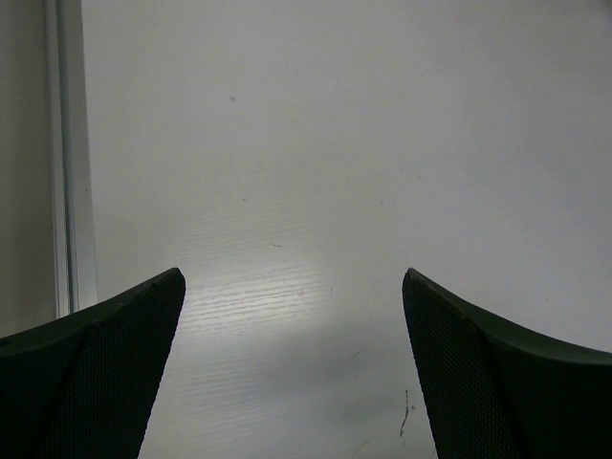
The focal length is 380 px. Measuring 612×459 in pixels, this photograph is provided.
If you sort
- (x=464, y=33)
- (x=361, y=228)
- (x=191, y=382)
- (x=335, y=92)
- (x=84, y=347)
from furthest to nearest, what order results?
(x=464, y=33)
(x=335, y=92)
(x=361, y=228)
(x=191, y=382)
(x=84, y=347)

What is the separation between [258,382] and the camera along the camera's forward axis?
33.5 cm

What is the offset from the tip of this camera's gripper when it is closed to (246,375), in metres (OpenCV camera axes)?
(-0.048, 0.111, 0.186)

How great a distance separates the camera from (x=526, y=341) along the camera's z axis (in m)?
0.078

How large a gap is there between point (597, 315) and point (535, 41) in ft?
1.053

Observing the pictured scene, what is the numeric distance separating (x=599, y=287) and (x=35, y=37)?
2.147 ft

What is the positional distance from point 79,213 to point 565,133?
52.4cm

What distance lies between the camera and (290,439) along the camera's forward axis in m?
0.325

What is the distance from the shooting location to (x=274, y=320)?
34.9 cm

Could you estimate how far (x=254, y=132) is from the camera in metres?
0.393

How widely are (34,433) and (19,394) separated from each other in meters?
0.011

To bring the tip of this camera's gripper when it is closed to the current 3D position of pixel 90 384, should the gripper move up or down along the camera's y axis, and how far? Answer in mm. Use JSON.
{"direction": "down", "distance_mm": 18}

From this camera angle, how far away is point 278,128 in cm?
39.6

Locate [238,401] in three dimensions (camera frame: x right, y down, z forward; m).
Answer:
(-0.060, 0.148, 0.330)

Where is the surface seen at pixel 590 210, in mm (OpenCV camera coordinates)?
(304, -24, 397)

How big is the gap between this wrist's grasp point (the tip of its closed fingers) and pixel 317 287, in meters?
0.213

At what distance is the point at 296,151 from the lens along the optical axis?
391 mm

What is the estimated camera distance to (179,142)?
15.16 inches

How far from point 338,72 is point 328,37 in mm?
47

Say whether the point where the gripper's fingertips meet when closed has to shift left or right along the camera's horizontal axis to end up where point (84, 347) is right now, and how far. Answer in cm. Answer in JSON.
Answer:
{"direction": "left", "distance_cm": 4.3}

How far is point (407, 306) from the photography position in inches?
5.44

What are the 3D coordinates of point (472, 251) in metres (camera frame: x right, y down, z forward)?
(0.168, 0.018, 0.377)

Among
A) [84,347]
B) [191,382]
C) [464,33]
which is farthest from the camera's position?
[464,33]

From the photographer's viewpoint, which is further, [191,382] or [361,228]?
[361,228]

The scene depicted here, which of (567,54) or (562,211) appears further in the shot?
(567,54)

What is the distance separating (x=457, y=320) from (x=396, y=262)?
280 millimetres

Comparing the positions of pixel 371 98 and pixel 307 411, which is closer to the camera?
pixel 307 411
